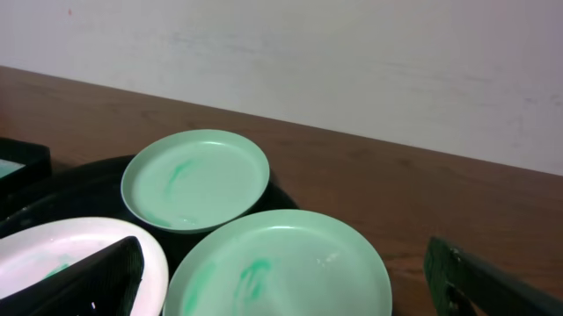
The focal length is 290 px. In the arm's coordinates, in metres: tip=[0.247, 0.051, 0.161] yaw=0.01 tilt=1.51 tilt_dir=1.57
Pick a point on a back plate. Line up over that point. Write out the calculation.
Back plate: pixel (195, 178)
Where the gripper would land: below the picture
Offset right in the picture ≈ -0.104 m
Offset up in the picture ≈ 0.257 m
Picture right, in the arm's axes = (cos(yaw), sin(yaw)) = (cos(0.01), sin(0.01)) = (1.000, 0.010)
Picture up, in the arm's axes = (-sin(yaw), cos(yaw)) = (-0.010, 1.000)
Move = offset right × picture right + offset up × picture up = -0.104 × (1.000, 0.010) + 0.257 × (-0.010, 1.000) = (-0.107, 0.256) m
New position = tip + move = (0.247, 0.051) + (-0.107, 0.256) = (0.140, 0.307) m
Length of the move = √((-0.107)² + 0.256²) = 0.277 m
Lined up already (within 0.02 m)? 0.277 ≥ 0.02, so no
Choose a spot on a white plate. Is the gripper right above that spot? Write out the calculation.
White plate: pixel (53, 250)
Where the gripper would land: below the picture
Offset right in the picture ≈ -0.213 m
Offset up in the picture ≈ 0.133 m
Picture right, in the arm's axes = (cos(yaw), sin(yaw)) = (cos(0.01), sin(0.01)) = (1.000, 0.010)
Picture up, in the arm's axes = (-sin(yaw), cos(yaw)) = (-0.010, 1.000)
Move = offset right × picture right + offset up × picture up = -0.213 × (1.000, 0.010) + 0.133 × (-0.010, 1.000) = (-0.214, 0.131) m
New position = tip + move = (0.247, 0.051) + (-0.214, 0.131) = (0.033, 0.182) m
Length of the move = √((-0.214)² + 0.131²) = 0.251 m
Lined up (within 0.02 m)? 0.251 ≥ 0.02, so no
